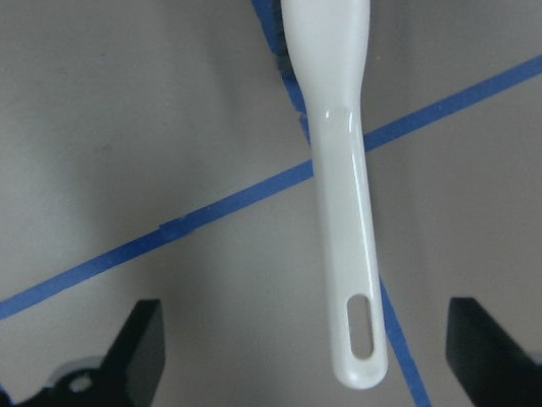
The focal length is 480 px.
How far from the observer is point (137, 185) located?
0.27m

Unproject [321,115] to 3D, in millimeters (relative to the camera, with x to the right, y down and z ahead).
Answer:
(21, -37, 199)

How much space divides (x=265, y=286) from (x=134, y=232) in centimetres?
8.4

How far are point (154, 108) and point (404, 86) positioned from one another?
0.453 ft

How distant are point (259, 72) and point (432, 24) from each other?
9.8cm

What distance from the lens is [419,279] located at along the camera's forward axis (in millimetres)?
298

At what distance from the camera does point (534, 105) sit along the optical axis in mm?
274

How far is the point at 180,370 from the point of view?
0.30 meters

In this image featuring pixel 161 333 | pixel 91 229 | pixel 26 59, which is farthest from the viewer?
pixel 91 229

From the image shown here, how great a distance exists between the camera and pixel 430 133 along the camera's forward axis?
0.895 ft

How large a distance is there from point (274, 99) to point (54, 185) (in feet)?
0.43

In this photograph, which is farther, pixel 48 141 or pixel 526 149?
pixel 526 149

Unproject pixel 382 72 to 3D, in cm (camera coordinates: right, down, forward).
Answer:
(6.1, -7.2, 26.1)

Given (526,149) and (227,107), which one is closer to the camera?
(227,107)

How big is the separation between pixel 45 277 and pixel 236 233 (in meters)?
0.11

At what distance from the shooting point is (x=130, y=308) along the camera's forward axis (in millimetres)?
286

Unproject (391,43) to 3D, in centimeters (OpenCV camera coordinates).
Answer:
(6.5, -8.7, 25.7)

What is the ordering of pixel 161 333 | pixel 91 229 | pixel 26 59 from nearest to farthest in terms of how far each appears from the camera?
pixel 161 333
pixel 26 59
pixel 91 229

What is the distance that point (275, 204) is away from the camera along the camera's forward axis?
0.28 m

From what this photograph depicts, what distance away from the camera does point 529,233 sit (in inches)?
11.67

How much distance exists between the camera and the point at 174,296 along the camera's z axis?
28.6cm

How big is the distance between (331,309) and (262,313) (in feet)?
0.31

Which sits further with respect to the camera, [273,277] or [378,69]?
[273,277]
